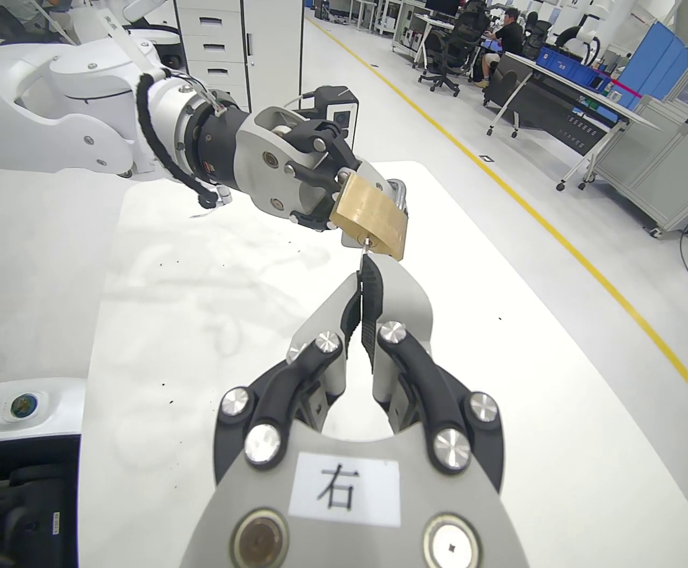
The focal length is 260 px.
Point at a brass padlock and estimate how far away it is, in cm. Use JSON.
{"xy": [362, 212], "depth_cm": 15.8}
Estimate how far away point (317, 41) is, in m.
4.213
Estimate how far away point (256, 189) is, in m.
0.191
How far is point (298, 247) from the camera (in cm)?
39.9
